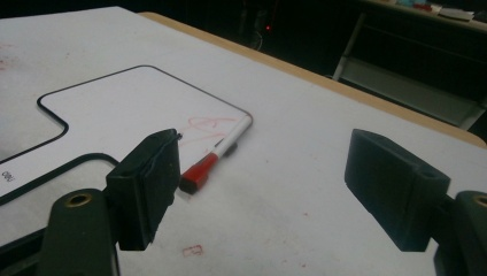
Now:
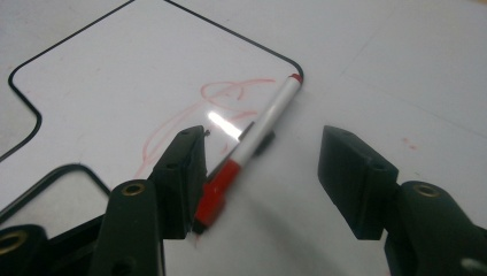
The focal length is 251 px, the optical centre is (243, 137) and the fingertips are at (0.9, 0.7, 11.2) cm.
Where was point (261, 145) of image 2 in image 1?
[228, 150]
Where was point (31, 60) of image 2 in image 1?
[55, 92]
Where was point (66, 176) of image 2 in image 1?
[88, 162]
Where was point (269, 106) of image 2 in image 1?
[233, 130]
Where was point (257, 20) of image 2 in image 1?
[223, 89]
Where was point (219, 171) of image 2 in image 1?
[205, 158]
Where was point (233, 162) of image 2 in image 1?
[214, 154]
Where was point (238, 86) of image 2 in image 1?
[212, 121]
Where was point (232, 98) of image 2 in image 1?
[209, 126]
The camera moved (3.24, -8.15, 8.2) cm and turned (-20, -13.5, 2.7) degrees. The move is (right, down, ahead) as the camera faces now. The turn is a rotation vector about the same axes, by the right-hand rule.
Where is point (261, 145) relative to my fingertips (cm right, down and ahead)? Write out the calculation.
Same point in image 1: (228, 150)
Lens distortion: small
Without the rotation = (228, 150) rotated by (20, 13.5, -2.7) degrees = (287, 59)
Disparity in y = 59 - 145 = -86 px
Pixels from centre = 59 - 137 = -78 px
Depth = (focal length × move down - pixels from centre × move ahead) / disparity = (251 × (-8.15) - (-78) × 8.2) / (-86) = (-2045.65 - (-639.6)) / (-86) = -1406.05 / (-86) = 16.3 cm
Right of the camera = (x - centre x) × depth / focal length = (261 - 243) × 16.3 / 251 = 1.2 cm
Down from the camera = (y - centre y) × depth / focal length = (145 - 137) × 16.3 / 251 = 0.5 cm
Offset = (right, down, depth) - fingertips = (1.2, 0.5, 16.3) - (0.9, 0.7, 11.2) = (0.3, -0.2, 5.1) cm
Between the fingers? no
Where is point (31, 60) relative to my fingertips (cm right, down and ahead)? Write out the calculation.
Same point in image 1: (55, 92)
Lens distortion: small
Without the rotation = (55, 92) rotated by (20, 13.5, -2.7) degrees = (116, 13)
Disparity in x = 116 - 31 = 85 px
Pixels from centre = 116 - 243 = -127 px
Depth = (focal length × move right - pixels from centre × move ahead) / disparity = (251 × 3.24 - (-127) × 8.2) / 85 = (813.24 - (-1041.4)) / 85 = 1854.64 / 85 = 21.8 cm
Right of the camera ≈ -18.6 cm
Down from the camera ≈ -6.8 cm
Offset = (right, down, depth) - fingertips = (-18.6, -6.8, 21.8) - (0.9, 0.7, 11.2) = (-19.5, -7.5, 10.6) cm
Between the fingers? no
